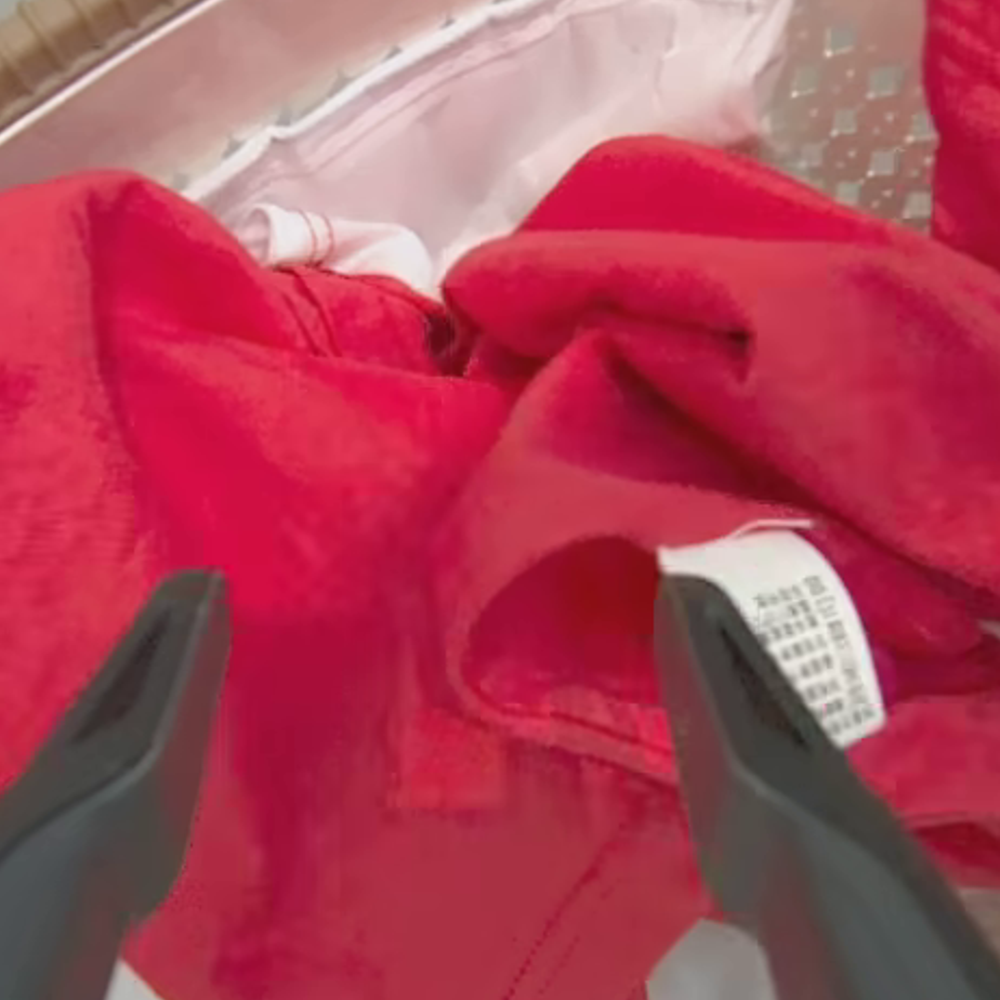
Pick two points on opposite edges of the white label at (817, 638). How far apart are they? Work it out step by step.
Real span ≈ 3.2 cm
Endpoints: (716, 540), (884, 703)
Span in pixels = sqrt((884 - 716)^2 + (703 - 540)^2) = 234 px
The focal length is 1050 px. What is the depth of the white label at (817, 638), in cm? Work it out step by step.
Depth = focal length * real span / span in pixels = 1050 * 3.2 / 234 = 14.4 cm
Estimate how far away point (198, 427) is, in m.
0.163
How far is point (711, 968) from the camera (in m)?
0.232
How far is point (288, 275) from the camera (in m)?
0.210
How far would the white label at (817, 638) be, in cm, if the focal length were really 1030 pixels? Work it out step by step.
Depth = focal length * real span / span in pixels = 1030 * 3.2 / 234 = 14.1 cm
